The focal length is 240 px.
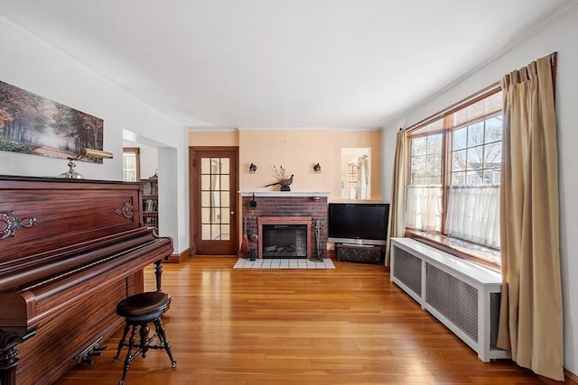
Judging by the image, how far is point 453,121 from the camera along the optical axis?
3.06 meters

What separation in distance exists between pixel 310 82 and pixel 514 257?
2425mm

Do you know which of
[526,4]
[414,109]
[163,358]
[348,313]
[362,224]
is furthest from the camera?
[362,224]

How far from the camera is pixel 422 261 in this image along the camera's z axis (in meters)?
2.78

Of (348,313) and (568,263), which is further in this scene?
(348,313)

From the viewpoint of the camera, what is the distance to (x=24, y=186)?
133 cm

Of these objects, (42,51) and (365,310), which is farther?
(365,310)

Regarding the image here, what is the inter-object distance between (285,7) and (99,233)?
81.0 inches

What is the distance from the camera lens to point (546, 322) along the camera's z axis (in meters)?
1.66

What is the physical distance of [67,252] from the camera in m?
1.49

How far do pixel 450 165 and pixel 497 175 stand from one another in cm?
73

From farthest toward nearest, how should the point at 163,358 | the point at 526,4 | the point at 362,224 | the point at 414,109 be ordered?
the point at 362,224
the point at 414,109
the point at 163,358
the point at 526,4

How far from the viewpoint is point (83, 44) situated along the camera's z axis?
2.00m

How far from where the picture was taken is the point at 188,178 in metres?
4.83

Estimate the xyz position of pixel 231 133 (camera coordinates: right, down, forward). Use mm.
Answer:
(-1143, -1170, 4871)

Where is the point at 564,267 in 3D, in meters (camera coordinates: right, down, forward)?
(1.85, 0.50, 1.64)

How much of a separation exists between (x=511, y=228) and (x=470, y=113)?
1.48m

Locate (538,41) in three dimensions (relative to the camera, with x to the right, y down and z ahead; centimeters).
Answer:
(185, -112, 181)

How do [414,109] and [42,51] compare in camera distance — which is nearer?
[42,51]

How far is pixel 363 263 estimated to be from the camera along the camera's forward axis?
439cm

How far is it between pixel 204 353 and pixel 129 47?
262 centimetres

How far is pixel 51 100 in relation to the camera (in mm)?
2027

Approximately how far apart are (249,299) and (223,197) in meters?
2.47
